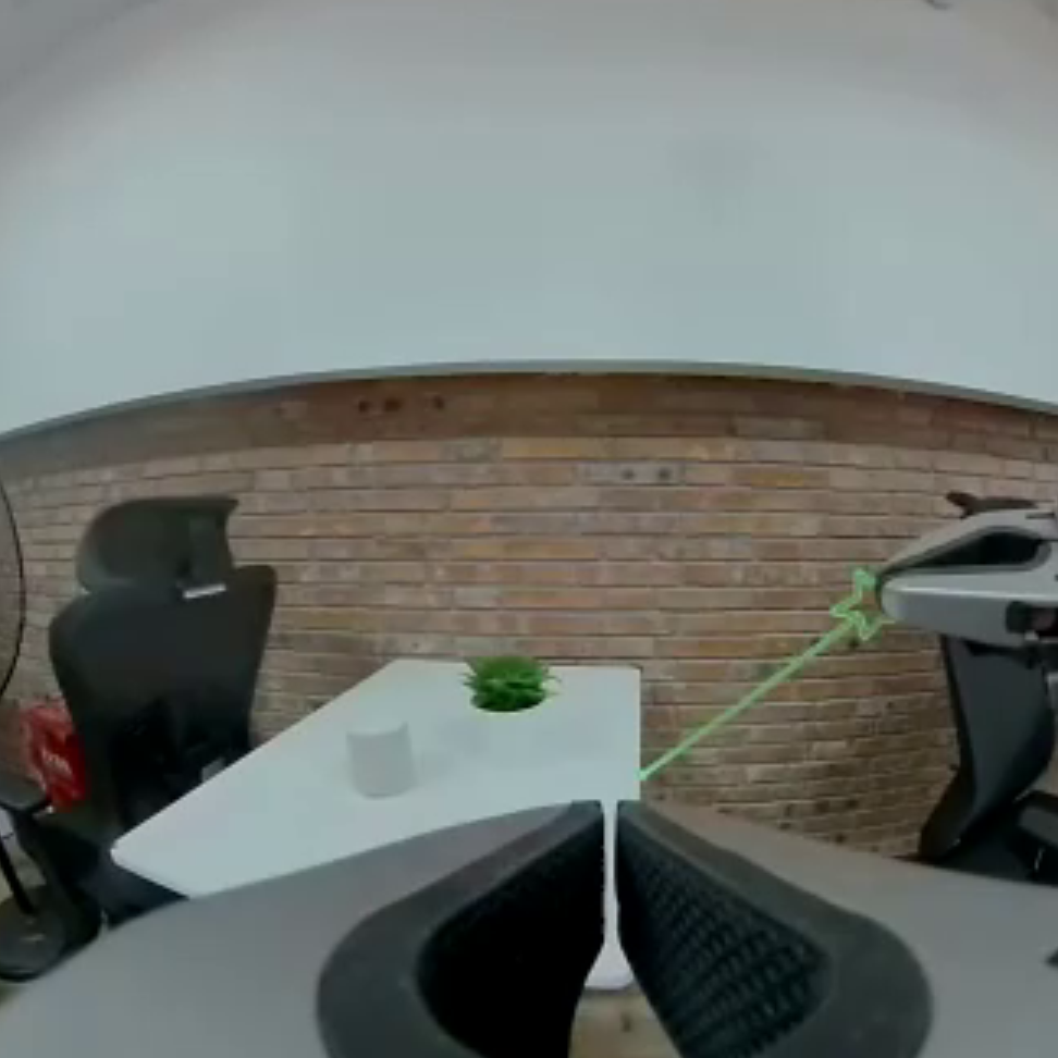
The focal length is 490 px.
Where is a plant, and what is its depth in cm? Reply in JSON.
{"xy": [504, 684], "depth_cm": 68.1}
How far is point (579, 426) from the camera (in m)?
1.13
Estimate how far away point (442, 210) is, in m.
0.95
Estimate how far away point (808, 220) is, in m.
0.95
